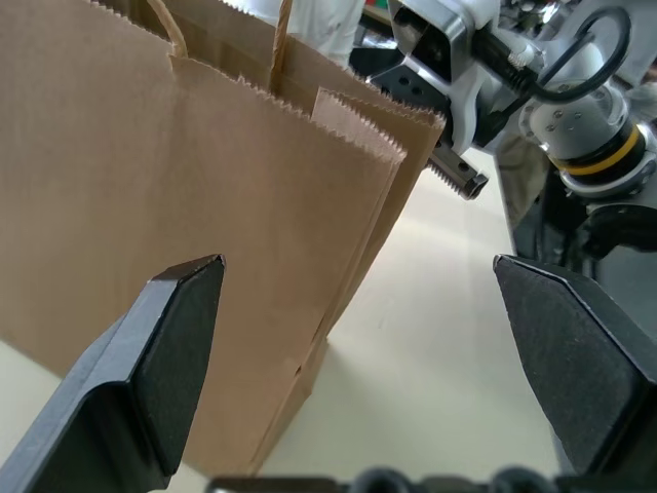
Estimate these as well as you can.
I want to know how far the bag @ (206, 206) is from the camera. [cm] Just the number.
12.9

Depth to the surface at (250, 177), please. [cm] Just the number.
12.1

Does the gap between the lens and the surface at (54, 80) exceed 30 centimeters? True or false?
false

